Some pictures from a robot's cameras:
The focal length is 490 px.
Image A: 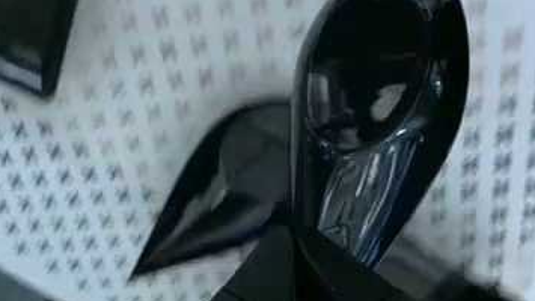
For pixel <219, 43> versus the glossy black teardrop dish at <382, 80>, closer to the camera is the glossy black teardrop dish at <382, 80>.
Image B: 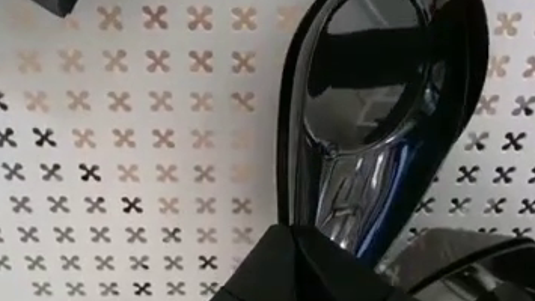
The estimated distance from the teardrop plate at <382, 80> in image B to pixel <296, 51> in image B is 2.3 cm.
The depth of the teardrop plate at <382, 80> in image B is 12.7 cm.
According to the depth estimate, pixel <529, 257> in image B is 12.0 cm from the camera.
